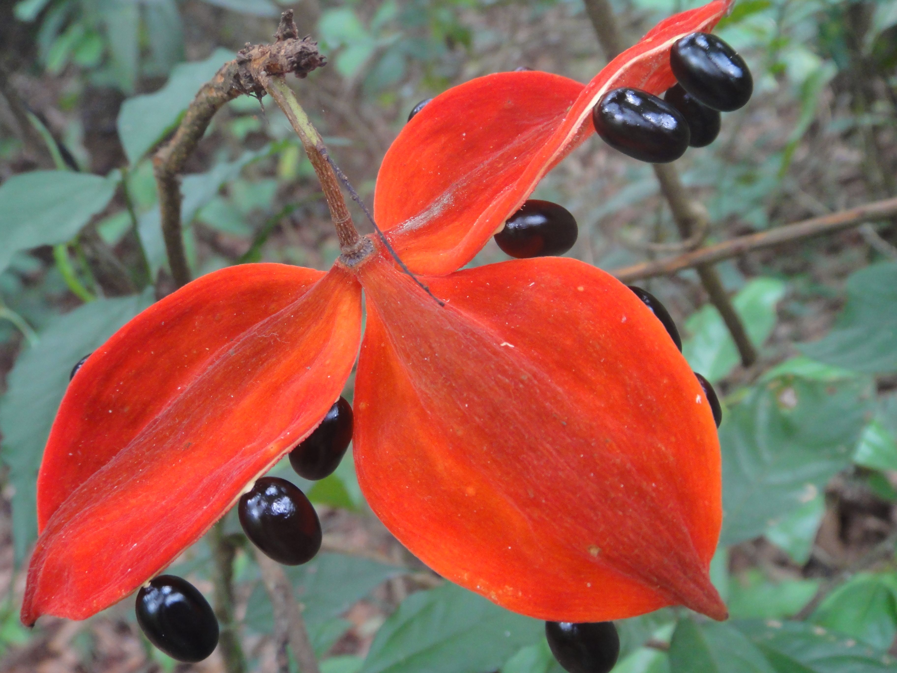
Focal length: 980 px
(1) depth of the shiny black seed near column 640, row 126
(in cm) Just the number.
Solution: 18.2
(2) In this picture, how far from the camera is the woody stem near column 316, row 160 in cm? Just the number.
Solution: 17.6
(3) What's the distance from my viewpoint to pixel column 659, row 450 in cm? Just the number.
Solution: 16.5
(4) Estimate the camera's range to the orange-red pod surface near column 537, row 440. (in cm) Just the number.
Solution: 17.0
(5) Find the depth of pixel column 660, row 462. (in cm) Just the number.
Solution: 16.4
